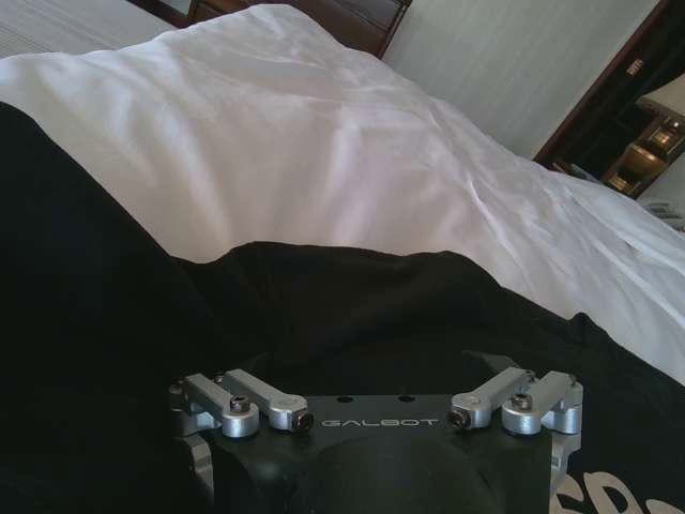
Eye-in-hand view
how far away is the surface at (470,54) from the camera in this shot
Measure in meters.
2.865m
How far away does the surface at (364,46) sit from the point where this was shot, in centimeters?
242.9cm
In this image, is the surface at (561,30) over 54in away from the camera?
Yes
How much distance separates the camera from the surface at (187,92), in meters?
0.335m
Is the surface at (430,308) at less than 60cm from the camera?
Yes
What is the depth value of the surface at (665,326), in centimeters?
55.1cm
